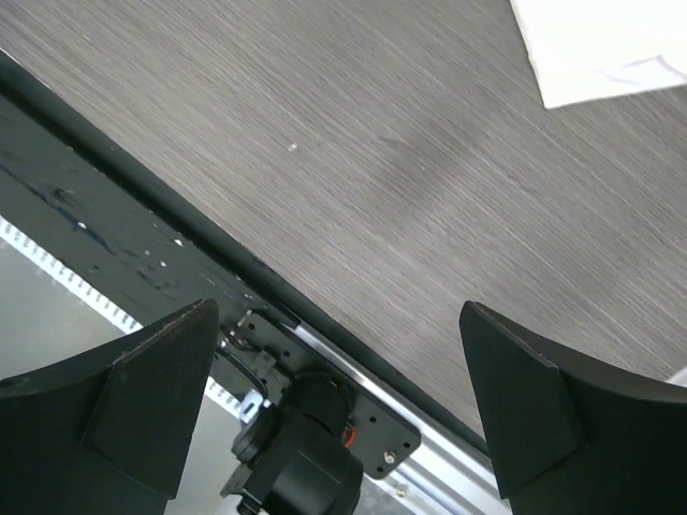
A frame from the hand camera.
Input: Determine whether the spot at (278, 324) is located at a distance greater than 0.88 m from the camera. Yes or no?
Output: no
